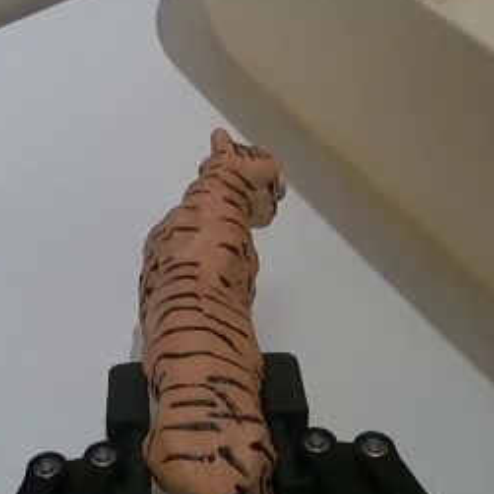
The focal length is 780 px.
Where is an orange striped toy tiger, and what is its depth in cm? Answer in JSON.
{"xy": [209, 451], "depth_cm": 14.7}
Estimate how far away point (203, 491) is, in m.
0.14
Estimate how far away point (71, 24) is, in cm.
28.3
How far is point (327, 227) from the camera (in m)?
0.23
